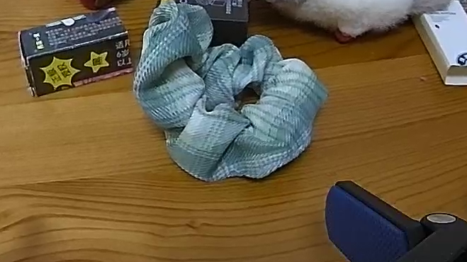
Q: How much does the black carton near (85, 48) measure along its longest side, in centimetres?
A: 5.0
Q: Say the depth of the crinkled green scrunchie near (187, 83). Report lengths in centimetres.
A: 20.5
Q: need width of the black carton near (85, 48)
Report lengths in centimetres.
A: 3.3
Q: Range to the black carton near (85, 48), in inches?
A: 9.5
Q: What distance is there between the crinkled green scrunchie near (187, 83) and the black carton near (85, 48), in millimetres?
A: 60
